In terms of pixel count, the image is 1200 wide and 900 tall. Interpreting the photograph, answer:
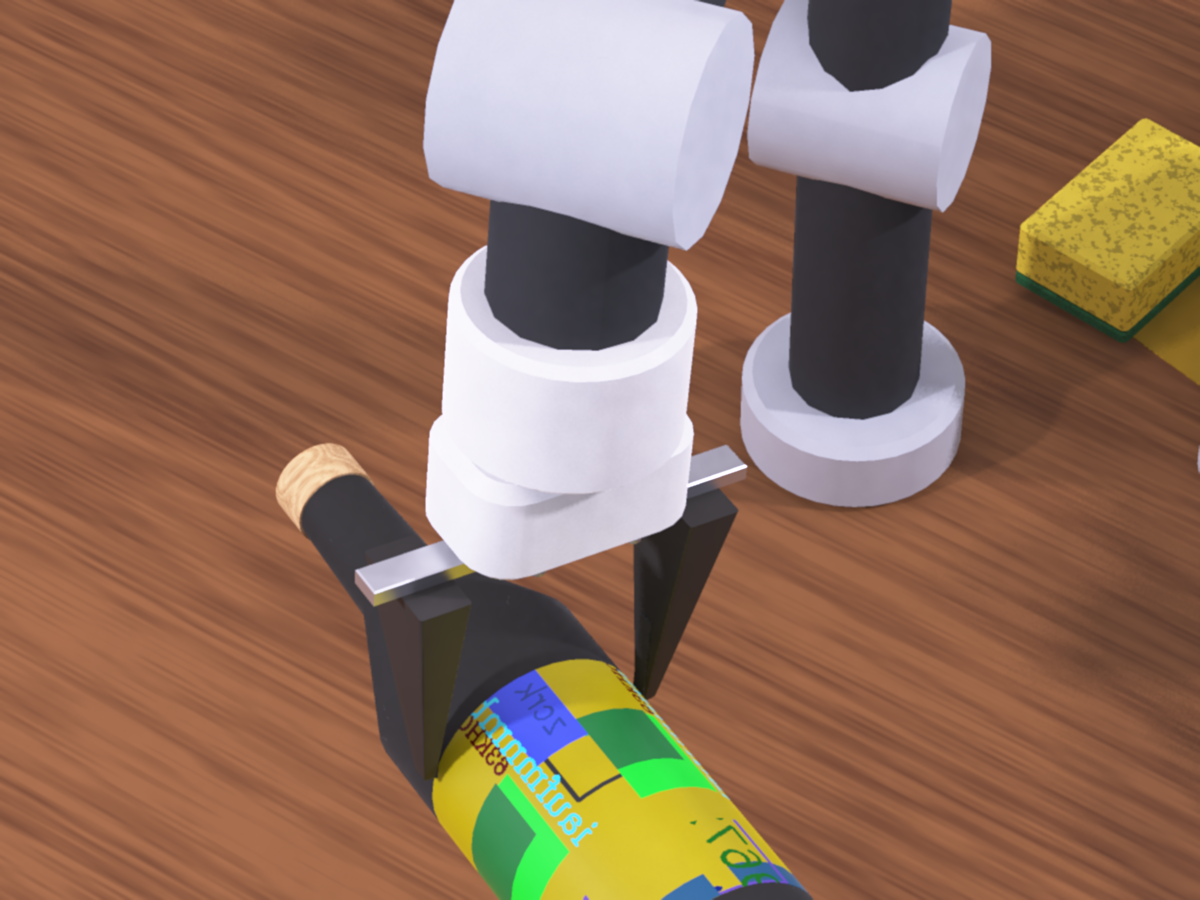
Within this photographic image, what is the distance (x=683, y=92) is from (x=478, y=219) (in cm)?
66.2

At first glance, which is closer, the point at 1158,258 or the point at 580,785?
the point at 580,785

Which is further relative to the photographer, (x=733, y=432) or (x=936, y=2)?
(x=733, y=432)

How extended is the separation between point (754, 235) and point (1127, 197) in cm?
16.0

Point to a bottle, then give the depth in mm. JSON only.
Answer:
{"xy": [540, 736], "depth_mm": 1318}

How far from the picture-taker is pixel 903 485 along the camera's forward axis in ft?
5.55

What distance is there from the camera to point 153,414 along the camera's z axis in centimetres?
173.7

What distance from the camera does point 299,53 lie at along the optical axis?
1887 mm

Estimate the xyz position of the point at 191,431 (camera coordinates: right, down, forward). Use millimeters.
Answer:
(-167, -8, 1731)

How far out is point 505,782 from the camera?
1.32 meters

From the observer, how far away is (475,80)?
117.1cm

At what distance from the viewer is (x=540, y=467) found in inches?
48.74

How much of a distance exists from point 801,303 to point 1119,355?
17.1 centimetres

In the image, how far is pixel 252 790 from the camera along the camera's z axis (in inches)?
63.14

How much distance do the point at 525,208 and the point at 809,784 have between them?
0.46 m

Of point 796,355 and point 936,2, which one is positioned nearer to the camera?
point 936,2

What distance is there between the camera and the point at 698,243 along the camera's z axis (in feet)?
5.92

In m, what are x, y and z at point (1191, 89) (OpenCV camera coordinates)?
(0.261, -0.159, 1.869)
